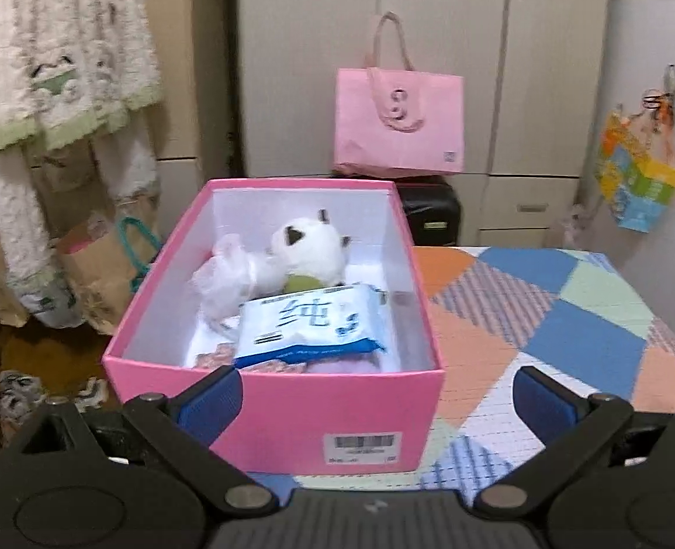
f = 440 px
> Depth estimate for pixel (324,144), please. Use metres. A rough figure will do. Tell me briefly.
It's 1.13 m away.
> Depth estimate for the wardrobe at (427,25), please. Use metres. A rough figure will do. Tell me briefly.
It's 0.97 m away.
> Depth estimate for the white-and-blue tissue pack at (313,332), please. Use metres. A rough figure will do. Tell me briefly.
It's 0.33 m away.
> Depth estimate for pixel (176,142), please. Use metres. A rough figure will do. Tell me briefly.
It's 1.21 m away.
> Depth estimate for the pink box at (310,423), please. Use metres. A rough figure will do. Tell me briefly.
It's 0.25 m away.
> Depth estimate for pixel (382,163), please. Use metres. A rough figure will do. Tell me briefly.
It's 1.02 m away.
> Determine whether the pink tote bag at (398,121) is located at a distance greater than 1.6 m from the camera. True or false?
False.
